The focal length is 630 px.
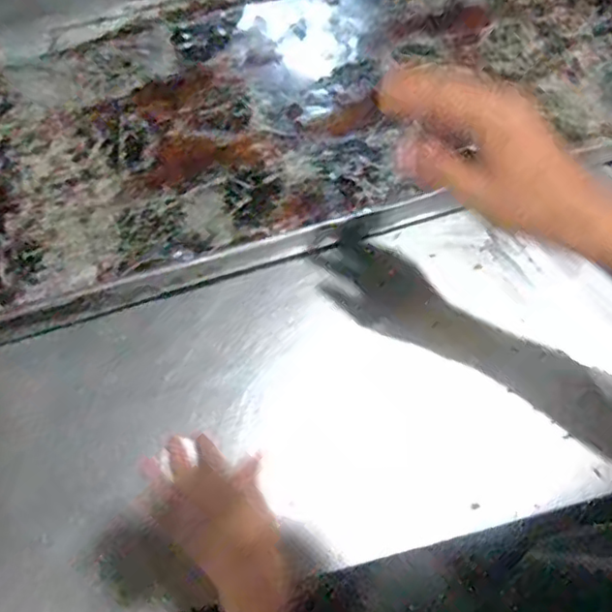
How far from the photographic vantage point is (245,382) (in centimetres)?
59.4

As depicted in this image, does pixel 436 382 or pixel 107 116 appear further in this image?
pixel 107 116

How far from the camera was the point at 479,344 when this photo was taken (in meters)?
0.590

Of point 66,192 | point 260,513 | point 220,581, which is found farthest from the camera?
point 66,192

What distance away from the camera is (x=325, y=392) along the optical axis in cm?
59.7

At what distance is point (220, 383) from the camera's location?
0.595 meters

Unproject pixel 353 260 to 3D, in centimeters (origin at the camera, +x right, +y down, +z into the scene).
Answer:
(4.8, -4.5, 61.8)

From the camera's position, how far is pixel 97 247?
2.108ft

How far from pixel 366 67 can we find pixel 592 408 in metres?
0.421

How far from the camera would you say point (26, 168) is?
26.58 inches

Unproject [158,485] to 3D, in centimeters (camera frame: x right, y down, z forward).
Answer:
(-12.1, 14.9, 53.5)

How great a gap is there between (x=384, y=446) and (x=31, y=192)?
1.422ft

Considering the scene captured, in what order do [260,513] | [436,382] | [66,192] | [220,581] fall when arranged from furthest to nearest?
[66,192] → [436,382] → [260,513] → [220,581]

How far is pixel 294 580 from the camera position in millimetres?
499

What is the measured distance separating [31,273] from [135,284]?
13.5 centimetres

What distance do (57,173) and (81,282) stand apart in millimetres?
127

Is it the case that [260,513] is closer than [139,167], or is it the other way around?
[260,513]

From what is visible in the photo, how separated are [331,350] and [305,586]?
20.9 centimetres

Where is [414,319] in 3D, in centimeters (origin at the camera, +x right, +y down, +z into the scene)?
(10.5, 1.3, 60.2)

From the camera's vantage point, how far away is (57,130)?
688 millimetres

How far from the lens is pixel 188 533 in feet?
1.678

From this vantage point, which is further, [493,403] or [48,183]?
[48,183]

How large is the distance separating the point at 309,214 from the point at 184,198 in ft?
0.422
